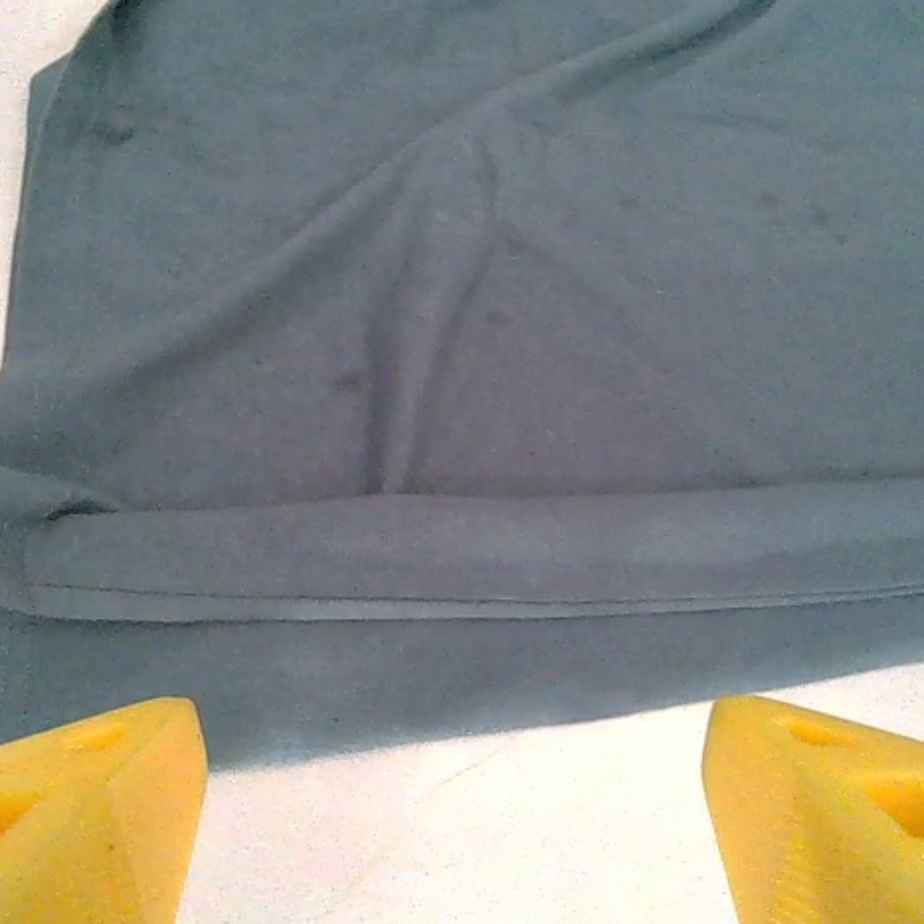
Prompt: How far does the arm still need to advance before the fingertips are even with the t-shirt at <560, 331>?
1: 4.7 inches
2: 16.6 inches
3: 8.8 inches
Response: 3

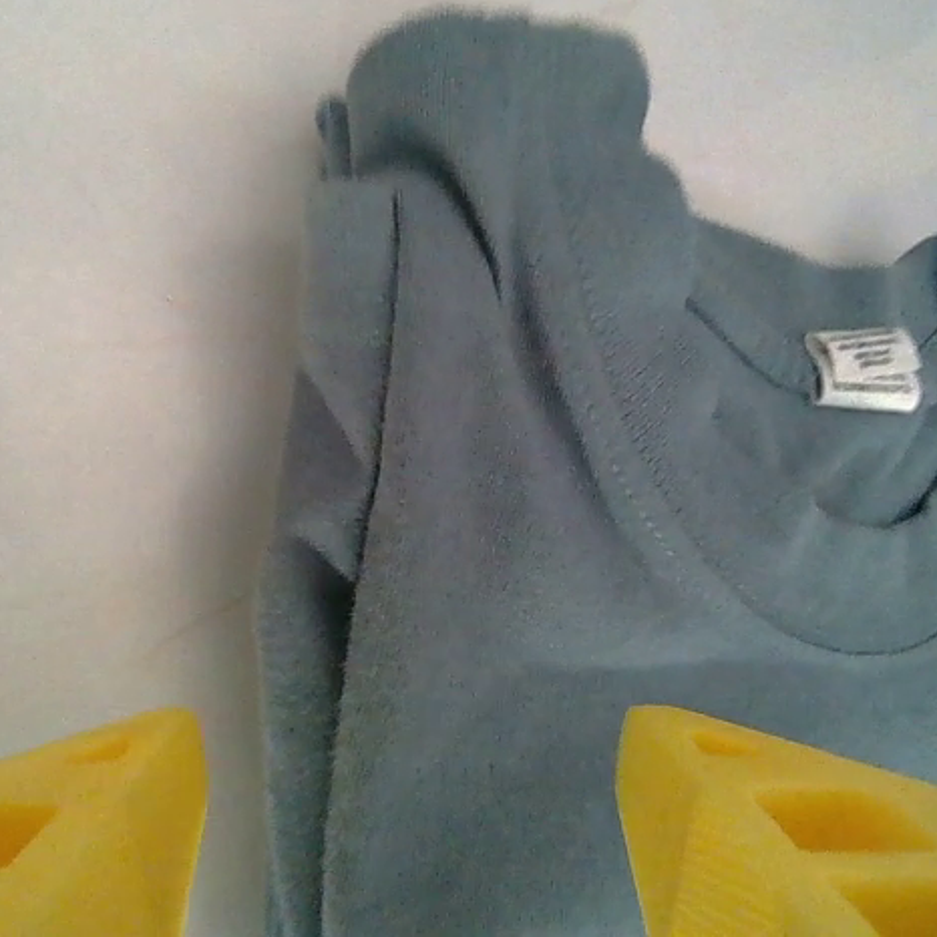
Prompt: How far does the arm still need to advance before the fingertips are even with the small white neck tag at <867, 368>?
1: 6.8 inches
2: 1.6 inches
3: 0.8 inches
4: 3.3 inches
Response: 4

